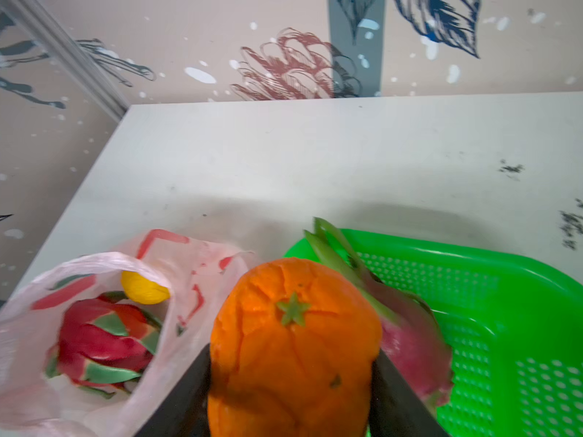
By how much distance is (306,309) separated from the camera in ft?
0.261

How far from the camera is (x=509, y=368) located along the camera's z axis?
24.4 cm

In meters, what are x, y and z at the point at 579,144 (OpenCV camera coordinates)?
(0.395, -0.095, 0.336)

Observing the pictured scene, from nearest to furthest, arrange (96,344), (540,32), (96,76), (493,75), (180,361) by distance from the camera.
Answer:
(180,361) → (96,344) → (540,32) → (493,75) → (96,76)

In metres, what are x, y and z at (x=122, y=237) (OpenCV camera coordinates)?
(-0.301, 0.032, 0.436)

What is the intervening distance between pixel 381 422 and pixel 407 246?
0.568 ft

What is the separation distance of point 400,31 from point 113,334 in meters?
0.550

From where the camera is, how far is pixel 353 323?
0.258ft

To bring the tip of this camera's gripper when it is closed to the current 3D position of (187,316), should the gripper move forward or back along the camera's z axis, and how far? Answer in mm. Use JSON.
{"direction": "forward", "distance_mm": 107}

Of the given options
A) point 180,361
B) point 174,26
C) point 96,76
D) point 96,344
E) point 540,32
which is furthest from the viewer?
point 96,76

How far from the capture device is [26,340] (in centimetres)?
20.6

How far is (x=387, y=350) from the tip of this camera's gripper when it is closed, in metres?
0.143

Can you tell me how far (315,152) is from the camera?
0.428 meters

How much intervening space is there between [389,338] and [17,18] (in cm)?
77.7

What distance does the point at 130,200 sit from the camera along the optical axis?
1.545ft

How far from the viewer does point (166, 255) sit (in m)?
0.234

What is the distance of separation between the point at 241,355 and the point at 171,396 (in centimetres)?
2.0

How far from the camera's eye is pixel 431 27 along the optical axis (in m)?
0.363

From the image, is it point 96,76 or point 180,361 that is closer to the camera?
point 180,361

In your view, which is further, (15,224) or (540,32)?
(15,224)

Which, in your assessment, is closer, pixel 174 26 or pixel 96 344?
pixel 96 344

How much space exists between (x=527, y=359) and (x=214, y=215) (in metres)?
0.417

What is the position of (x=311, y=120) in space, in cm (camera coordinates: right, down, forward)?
(3.8, -17.2, 46.1)

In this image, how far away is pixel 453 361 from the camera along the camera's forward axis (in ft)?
0.862

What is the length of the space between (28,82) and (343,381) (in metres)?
0.733

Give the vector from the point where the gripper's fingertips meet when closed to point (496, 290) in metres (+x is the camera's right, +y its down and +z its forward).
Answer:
(0.192, 0.014, 0.136)

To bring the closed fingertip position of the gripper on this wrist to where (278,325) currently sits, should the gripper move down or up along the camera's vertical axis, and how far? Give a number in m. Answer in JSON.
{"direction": "up", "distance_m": 0.019}
